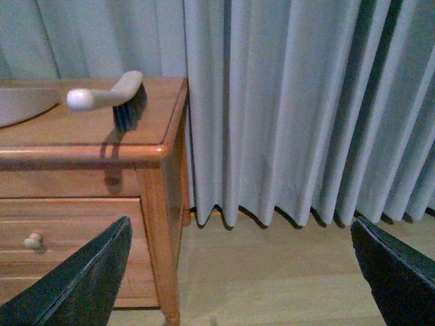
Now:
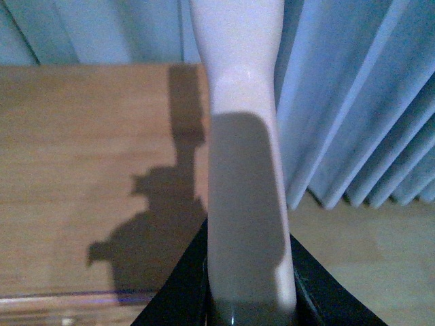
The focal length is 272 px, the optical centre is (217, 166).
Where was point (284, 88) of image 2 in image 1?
[233, 103]
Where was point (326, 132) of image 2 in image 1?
[275, 141]
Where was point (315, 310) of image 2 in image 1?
on the gripper
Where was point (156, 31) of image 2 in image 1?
[144, 67]
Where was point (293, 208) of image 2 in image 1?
[268, 226]
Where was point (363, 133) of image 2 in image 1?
[308, 144]
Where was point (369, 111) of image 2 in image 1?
[307, 124]
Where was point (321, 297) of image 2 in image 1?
on the gripper
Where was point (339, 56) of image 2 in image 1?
[270, 79]
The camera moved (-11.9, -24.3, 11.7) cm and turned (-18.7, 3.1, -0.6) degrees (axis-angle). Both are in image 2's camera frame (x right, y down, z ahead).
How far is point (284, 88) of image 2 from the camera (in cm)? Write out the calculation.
In image 1: (233, 103)
Lens distortion: small
Corrected for the turn = (233, 103) rotated by (18.7, -3.1, 0.6) degrees = (221, -2)
Parallax in y = -2 − 88 = -90 px
Pixels from centre = -2 − 166 = -168 px
Depth = (focal length × move down − pixels from centre × move ahead) / parallax = (272 × (-24.3) − (-168) × 11.7) / (-90) = (-6609.6 − (-1965.6)) / (-90) = -4644 / (-90) = 51.6 cm
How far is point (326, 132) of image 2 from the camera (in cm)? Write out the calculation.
In image 1: (275, 141)
Lens distortion: small
Corrected for the turn = (275, 141) rotated by (18.7, -3.1, 0.6) degrees = (265, 47)
Parallax in y = 47 − 132 = -85 px
Pixels from centre = 47 − 166 = -119 px
Depth = (focal length × move down − pixels from centre × move ahead) / parallax = (272 × (-24.3) − (-119) × 11.7) / (-85) = (-6609.6 − (-1392.3)) / (-85) = -5217.3 / (-85) = 61.4 cm
